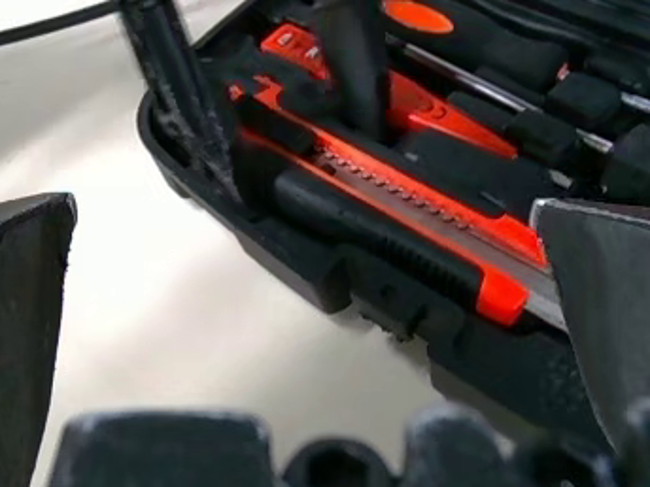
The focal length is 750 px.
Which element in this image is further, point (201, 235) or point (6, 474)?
point (201, 235)

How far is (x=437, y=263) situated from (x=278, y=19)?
0.13m

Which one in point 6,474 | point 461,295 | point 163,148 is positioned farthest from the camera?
point 163,148

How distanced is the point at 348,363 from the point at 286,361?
1.9 centimetres

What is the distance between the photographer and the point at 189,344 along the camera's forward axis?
0.24 metres

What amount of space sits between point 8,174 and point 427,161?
0.545 ft

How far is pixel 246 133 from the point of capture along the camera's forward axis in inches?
9.21

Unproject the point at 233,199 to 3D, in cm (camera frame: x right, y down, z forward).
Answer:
(-2.9, -1.4, 23.3)

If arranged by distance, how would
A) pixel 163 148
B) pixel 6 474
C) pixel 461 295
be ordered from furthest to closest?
pixel 163 148 > pixel 461 295 > pixel 6 474

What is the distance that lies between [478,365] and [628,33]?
126mm

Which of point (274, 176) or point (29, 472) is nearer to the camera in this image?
point (29, 472)

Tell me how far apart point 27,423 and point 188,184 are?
177 mm

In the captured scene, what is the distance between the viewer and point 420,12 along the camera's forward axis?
10.57 inches

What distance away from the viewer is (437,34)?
10.38 inches

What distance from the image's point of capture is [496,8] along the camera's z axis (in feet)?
0.89

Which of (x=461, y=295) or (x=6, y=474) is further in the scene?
(x=461, y=295)

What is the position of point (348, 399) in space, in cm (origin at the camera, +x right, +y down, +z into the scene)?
(0.6, 4.5, 22.0)

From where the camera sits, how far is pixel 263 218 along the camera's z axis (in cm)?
23.1

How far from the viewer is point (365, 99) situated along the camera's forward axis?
239mm

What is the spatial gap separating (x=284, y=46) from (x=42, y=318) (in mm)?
205

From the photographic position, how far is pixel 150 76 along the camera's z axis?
0.688ft

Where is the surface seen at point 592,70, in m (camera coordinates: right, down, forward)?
(0.088, -0.057, 0.251)

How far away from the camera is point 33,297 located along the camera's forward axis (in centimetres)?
8.1
